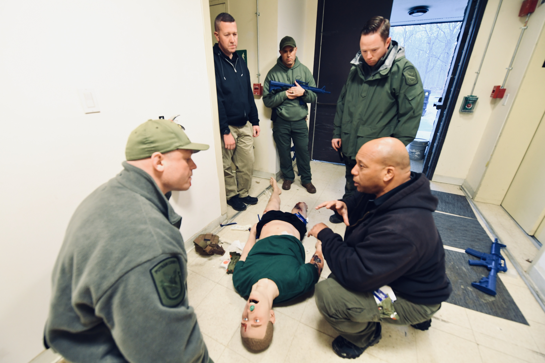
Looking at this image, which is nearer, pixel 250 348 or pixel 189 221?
pixel 250 348

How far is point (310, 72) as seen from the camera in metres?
2.63

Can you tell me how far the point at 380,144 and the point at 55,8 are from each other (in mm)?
1516

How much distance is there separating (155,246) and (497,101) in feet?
11.7

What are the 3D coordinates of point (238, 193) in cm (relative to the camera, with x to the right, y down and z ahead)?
(-39, 13, 259)

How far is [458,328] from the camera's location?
133 centimetres

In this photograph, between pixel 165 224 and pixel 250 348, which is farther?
pixel 250 348

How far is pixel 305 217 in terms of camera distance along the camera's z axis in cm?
221

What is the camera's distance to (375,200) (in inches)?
43.7

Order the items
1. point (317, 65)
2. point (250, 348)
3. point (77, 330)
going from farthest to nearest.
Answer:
point (317, 65)
point (250, 348)
point (77, 330)

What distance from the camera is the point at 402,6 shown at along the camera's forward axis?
134 inches

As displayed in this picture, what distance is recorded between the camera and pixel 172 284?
2.15 ft

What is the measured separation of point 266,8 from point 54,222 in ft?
8.74

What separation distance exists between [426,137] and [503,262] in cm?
346

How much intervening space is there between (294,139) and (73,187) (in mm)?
2181

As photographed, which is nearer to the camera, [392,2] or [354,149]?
[354,149]

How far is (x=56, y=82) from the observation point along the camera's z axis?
99 centimetres

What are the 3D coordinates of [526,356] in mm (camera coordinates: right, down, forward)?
(1331, 917, 1192)

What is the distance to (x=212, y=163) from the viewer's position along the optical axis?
6.47ft

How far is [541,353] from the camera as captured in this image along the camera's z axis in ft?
3.95

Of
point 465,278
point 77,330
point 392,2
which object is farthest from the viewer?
point 392,2

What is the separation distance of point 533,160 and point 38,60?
3640 millimetres

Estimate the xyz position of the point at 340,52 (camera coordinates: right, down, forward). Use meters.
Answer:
(0.93, -1.77, 3.12)
